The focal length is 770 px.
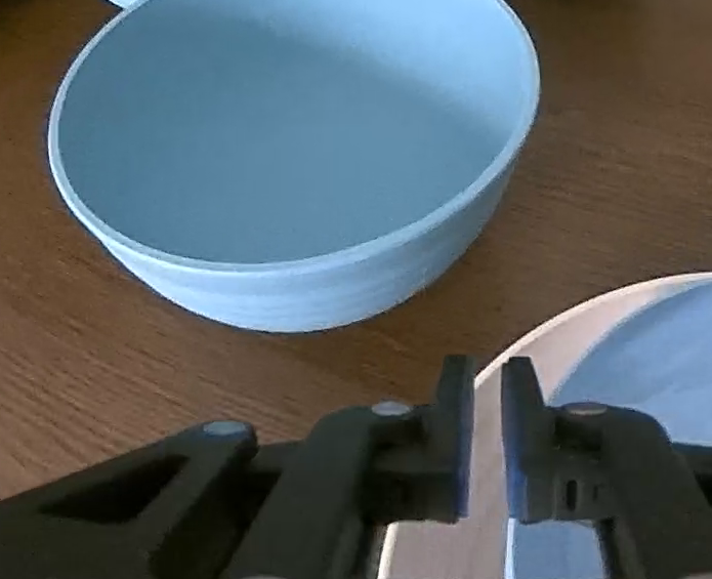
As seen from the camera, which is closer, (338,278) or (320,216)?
(338,278)

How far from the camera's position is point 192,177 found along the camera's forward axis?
26.7 centimetres

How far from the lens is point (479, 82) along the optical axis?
0.247 metres

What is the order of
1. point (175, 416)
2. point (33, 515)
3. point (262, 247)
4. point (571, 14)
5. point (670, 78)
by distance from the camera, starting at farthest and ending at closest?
point (571, 14) > point (670, 78) > point (262, 247) > point (175, 416) > point (33, 515)

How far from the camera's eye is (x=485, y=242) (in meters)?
0.268

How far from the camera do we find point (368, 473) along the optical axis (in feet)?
0.303

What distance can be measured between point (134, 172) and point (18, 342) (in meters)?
0.079

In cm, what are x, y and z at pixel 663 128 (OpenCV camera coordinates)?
(12.6, -6.5, 29.2)

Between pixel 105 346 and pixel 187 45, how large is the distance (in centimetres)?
11.1

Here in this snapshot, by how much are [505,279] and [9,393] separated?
0.590ft

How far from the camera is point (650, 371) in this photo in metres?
0.179

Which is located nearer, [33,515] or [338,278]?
[33,515]

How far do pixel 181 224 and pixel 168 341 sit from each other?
4.0 centimetres

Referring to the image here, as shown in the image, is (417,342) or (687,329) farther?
(417,342)

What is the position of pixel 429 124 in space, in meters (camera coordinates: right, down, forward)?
(0.027, -0.060, 0.275)

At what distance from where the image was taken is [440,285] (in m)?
0.260

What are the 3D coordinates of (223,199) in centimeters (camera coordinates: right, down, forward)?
(-4.7, -3.1, 26.9)

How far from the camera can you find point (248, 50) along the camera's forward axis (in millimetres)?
277

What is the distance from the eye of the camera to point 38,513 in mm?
74

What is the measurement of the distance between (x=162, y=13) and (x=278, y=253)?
0.095 metres

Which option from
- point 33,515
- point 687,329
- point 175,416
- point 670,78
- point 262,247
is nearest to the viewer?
point 33,515

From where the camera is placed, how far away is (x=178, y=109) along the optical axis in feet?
0.876
